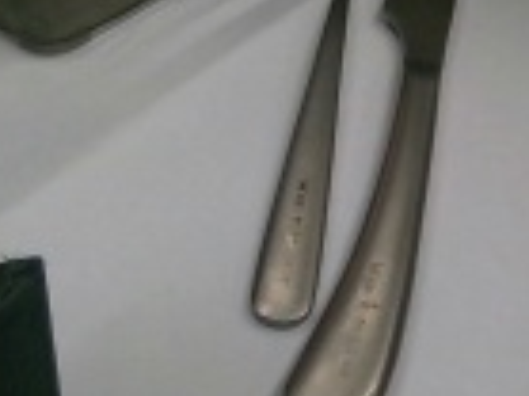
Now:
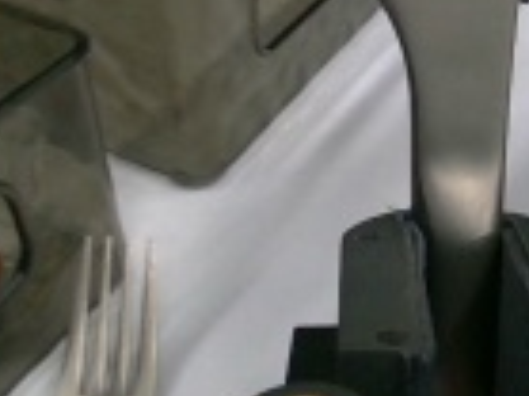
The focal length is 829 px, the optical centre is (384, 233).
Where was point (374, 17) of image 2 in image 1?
out of view
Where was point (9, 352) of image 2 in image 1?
out of view
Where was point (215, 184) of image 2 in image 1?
out of view
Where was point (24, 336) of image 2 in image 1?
out of view
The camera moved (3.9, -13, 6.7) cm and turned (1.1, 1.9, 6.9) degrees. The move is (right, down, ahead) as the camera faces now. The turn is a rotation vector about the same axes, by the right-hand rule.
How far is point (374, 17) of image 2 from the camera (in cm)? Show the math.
In image 1: out of view, so can't triangulate
Estimated depth ≈ 33.9 cm
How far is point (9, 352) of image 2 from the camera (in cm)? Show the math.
In image 1: out of view, so can't triangulate
Estimated depth ≈ 20.1 cm
